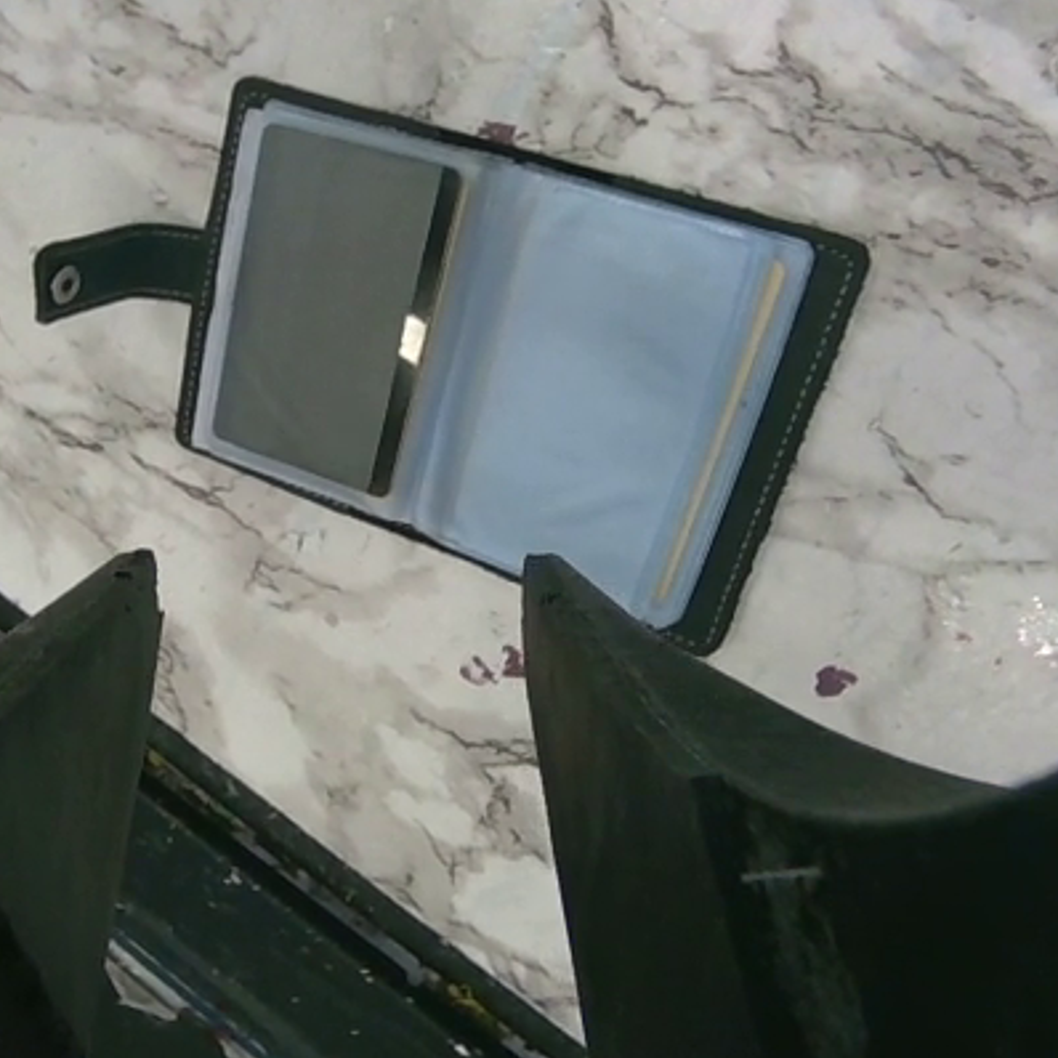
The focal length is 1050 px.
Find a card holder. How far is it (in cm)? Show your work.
Position in the image: (503, 352)
Opposite edges: (208, 223), (794, 454)
Span in pixels = sqrt((794 - 208)**2 + (454 - 223)**2) = 630 px
True span ~ 15.7 cm
Distance from the camera = focal length * true span / span in pixels = 1050 * 15.7 / 630 = 26.2 cm
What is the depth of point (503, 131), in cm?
24.7
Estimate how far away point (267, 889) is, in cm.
34.0
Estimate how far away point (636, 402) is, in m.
0.237
